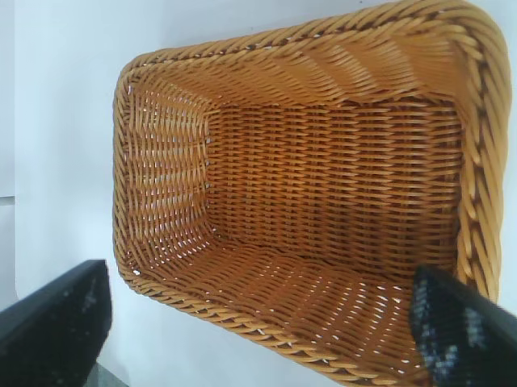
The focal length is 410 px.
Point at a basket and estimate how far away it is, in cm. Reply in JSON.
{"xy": [311, 160], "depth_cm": 31.1}
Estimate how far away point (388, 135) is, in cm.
27.2
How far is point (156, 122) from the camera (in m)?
0.35
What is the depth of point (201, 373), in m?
0.43
